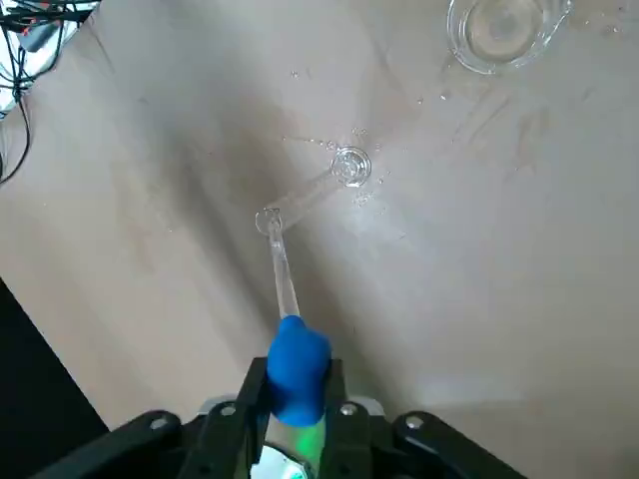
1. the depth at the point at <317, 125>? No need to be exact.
22 inches from the camera.
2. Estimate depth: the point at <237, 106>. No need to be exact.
Estimated at 24 inches.
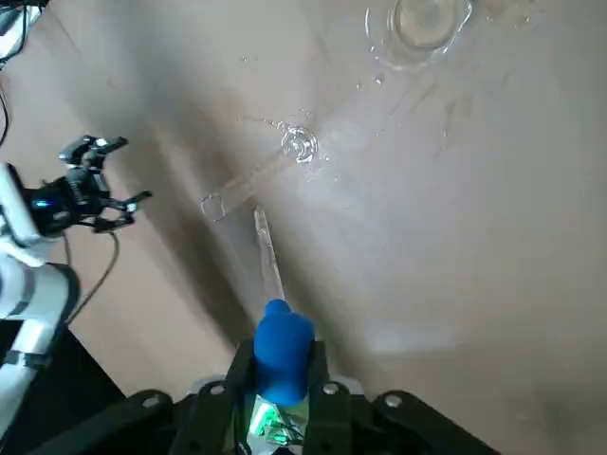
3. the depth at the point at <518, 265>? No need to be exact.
21 inches from the camera.
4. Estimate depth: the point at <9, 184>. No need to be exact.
Estimated at 18 inches.
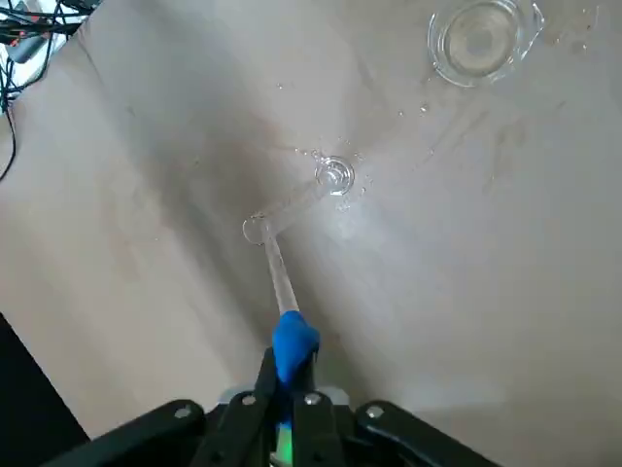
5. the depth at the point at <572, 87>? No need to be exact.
17 inches from the camera.
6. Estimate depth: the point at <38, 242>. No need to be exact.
Estimated at 37 inches.
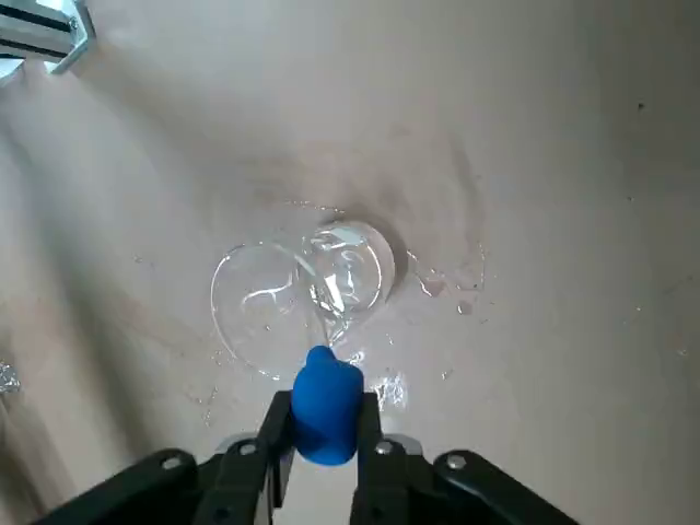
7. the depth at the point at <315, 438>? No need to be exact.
5 inches from the camera.
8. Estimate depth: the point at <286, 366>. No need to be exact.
Estimated at 17 inches.
